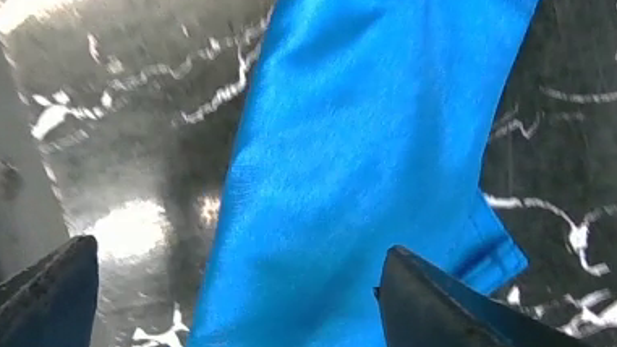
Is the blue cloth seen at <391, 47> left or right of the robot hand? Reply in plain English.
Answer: Looks like right.
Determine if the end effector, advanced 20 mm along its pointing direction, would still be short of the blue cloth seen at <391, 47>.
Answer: Yes
